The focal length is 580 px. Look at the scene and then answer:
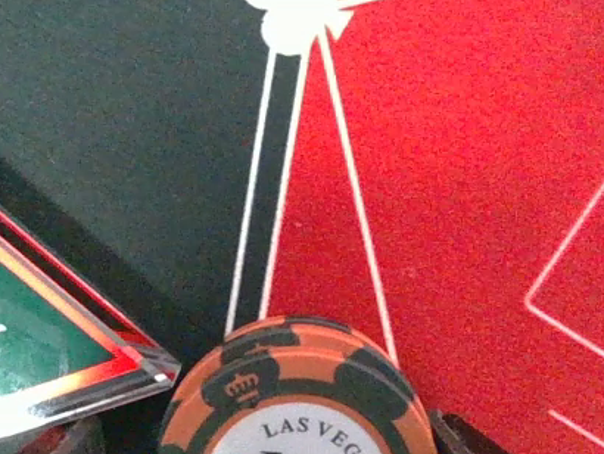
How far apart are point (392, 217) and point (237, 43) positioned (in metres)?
0.036

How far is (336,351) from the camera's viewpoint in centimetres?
7.8

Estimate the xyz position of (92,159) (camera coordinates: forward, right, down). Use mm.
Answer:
(88, -33, -11)

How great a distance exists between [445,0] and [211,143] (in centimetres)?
4.2

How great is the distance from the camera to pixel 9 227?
0.086 metres

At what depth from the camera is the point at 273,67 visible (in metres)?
0.089

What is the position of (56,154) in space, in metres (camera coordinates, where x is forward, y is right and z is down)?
(0.088, -0.039, -0.012)

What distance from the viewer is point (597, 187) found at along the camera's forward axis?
9.4 centimetres

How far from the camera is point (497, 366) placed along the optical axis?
0.315 feet

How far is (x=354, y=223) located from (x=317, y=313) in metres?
0.016

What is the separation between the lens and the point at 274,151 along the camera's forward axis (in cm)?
9.0

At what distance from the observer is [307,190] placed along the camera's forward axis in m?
0.091

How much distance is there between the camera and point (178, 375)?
9.2 centimetres

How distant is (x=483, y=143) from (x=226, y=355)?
51 mm

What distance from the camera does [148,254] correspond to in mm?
90

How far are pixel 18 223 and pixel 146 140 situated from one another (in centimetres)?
2.4

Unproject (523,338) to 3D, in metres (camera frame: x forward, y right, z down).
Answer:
(0.096, 0.036, 0.018)
